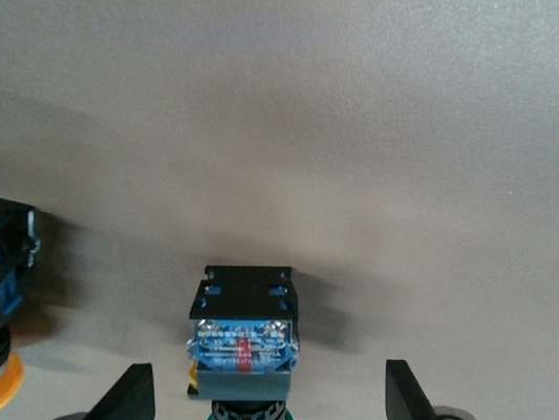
Before grasping, in my camera's picture, do I need to go up or down to point straight at the green button at pixel (x=242, y=364)?
Answer:
Up
How far back from the lens is the green button at pixel (x=242, y=364)?
Answer:
14 cm
